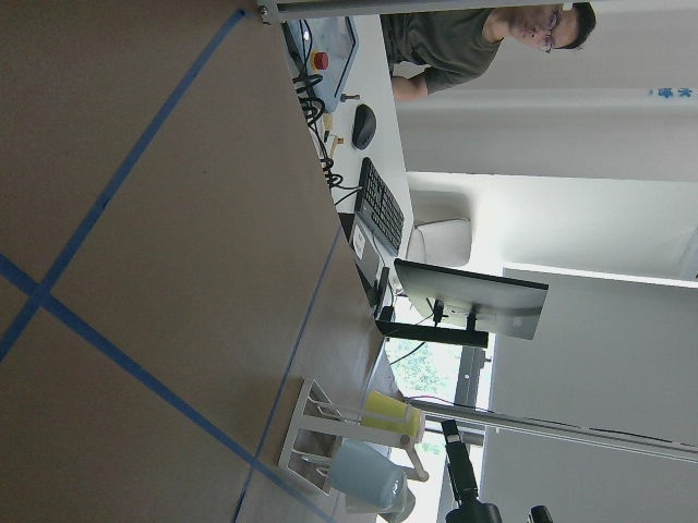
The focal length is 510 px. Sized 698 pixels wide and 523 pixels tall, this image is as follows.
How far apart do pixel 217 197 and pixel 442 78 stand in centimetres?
162.7

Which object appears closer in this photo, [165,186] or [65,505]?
[65,505]

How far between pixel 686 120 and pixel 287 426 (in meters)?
2.312

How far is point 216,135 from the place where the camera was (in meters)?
0.498

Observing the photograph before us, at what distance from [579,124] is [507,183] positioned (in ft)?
1.378

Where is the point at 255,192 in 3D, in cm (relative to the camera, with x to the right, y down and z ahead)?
(-10.8, -8.3, 58.1)

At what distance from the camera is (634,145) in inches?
87.15

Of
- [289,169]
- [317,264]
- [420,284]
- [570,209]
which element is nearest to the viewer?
[289,169]

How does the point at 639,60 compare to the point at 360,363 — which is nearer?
the point at 360,363

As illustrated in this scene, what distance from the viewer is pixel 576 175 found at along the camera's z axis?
2.226 meters

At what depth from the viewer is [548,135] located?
7.714ft

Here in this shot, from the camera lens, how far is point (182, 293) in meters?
0.472

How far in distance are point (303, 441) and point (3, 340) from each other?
54.0 cm

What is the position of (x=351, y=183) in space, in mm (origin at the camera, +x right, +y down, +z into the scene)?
(5, -190, 1193)

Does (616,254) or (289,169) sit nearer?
(289,169)

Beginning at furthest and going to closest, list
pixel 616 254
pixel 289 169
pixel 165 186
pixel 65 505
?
pixel 616 254 > pixel 289 169 > pixel 165 186 > pixel 65 505

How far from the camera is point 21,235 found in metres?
0.314

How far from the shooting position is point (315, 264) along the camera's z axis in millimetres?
765

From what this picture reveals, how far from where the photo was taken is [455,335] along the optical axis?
1257 mm

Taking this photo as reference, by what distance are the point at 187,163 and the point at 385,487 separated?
0.472 meters

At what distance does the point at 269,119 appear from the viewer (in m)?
0.595

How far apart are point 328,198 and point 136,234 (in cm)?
41.6

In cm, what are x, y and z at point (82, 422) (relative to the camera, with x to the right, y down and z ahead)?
(-19.7, 11.6, 37.2)
